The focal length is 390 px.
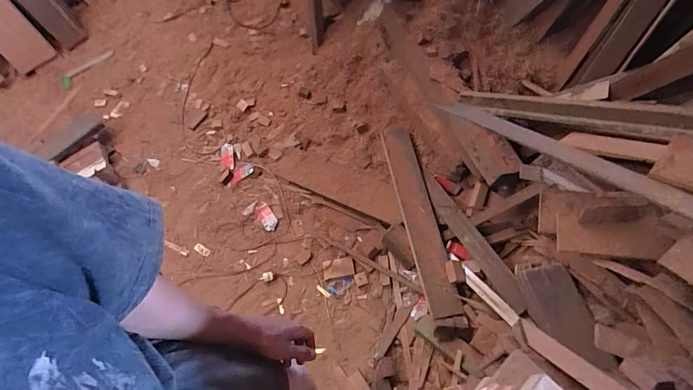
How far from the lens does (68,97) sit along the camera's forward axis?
2019 mm

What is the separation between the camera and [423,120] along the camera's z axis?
159.5cm

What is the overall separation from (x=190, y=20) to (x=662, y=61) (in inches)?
80.22

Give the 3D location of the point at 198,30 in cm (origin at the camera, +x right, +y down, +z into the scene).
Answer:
(-77.2, -86.0, 202.1)

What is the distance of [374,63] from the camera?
178.4 cm

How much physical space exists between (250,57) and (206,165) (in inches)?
29.26

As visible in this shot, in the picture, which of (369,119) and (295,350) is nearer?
(295,350)

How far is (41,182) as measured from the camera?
0.276m

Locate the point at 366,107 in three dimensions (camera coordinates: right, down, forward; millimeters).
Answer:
(94, -400, 1768)

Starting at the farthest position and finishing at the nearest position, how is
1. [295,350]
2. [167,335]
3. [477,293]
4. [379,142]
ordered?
1. [379,142]
2. [477,293]
3. [295,350]
4. [167,335]

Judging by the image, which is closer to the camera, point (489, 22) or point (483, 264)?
point (483, 264)

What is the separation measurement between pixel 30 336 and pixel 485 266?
128.1 cm

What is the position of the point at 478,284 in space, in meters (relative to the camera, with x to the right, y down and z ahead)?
(0.447, 0.301, 1.305)

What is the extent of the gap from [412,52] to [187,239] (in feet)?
3.975

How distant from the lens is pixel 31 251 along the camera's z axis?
28.6 centimetres

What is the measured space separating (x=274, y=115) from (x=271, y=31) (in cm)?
57.8

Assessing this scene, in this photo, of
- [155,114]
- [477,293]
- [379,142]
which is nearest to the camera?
[477,293]

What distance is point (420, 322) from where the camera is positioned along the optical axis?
4.404 feet

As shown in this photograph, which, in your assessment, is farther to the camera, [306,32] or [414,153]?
[306,32]

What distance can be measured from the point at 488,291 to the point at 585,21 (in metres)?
1.076

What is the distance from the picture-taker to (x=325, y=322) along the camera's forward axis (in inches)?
55.38

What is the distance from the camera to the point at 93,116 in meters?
1.939

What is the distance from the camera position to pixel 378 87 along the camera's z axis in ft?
5.860
